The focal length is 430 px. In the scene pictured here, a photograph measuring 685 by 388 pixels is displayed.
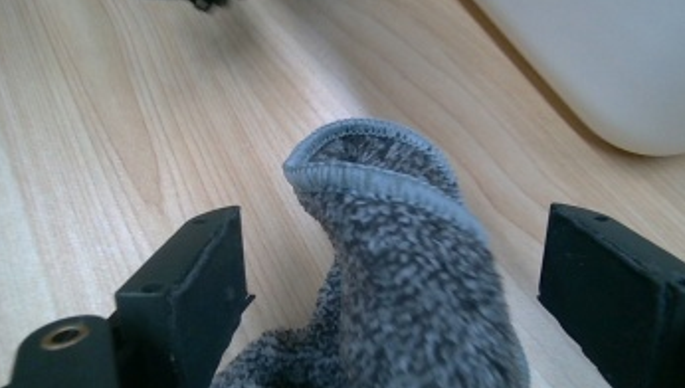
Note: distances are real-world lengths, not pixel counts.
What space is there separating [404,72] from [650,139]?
0.101 m

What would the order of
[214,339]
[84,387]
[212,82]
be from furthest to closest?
[212,82] > [214,339] > [84,387]

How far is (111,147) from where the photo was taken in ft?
0.529

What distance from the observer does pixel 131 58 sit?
183 mm

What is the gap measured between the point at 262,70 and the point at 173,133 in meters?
0.046

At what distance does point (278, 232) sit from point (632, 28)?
0.467ft

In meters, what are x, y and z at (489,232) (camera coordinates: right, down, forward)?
(0.054, 0.014, 0.156)

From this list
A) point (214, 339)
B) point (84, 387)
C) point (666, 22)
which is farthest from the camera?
point (666, 22)

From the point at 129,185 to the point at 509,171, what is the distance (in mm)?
143

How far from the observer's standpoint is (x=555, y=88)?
0.601ft

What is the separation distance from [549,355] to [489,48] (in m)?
0.137

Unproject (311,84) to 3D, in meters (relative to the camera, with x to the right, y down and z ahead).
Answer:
(-0.013, -0.046, 0.183)

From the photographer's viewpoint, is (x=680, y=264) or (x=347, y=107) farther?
(x=347, y=107)

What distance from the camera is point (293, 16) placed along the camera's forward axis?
20.1cm

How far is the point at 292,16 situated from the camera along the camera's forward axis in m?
0.201

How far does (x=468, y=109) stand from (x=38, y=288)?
168 mm

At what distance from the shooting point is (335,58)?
0.625 ft

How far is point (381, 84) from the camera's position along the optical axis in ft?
0.608

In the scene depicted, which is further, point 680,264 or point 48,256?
point 48,256

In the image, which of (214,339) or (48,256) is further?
(48,256)

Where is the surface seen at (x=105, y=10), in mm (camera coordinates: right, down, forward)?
(-105, -82, 195)

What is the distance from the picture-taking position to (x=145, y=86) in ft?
0.577

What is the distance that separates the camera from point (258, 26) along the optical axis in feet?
0.646
